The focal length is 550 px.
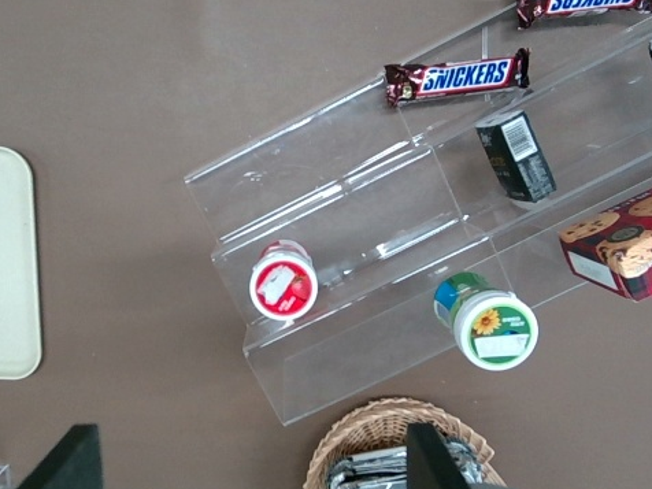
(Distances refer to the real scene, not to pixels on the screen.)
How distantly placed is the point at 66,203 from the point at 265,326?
9.90 inches

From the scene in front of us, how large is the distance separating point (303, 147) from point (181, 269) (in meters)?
0.182

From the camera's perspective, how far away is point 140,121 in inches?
21.25

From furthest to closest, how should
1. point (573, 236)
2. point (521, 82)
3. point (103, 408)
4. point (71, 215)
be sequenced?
1. point (103, 408)
2. point (71, 215)
3. point (521, 82)
4. point (573, 236)

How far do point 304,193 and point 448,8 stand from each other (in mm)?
225

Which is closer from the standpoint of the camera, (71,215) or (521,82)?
(521,82)

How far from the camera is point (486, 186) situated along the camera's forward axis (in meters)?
0.565

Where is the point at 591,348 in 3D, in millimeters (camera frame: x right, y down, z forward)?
(282, 111, 603)

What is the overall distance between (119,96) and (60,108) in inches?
2.43

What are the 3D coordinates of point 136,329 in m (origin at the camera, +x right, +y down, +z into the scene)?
(-0.207, 0.093, 0.581)

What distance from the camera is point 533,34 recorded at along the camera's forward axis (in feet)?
1.771

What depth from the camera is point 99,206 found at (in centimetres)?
55.5

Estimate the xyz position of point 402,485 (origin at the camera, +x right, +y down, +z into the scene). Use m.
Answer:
(0.076, 0.244, 0.558)

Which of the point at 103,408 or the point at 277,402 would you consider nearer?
the point at 277,402

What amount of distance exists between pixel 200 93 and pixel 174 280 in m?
0.196

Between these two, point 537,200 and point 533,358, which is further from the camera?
point 533,358

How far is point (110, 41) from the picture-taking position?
20.69 inches

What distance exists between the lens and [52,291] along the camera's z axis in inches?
22.45

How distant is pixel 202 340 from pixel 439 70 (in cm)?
36.4

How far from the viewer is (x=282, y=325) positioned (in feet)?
1.588

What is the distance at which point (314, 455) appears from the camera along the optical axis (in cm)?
58.6

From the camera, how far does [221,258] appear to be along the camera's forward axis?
1.811 feet

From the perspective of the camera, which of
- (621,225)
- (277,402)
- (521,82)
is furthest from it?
(521,82)
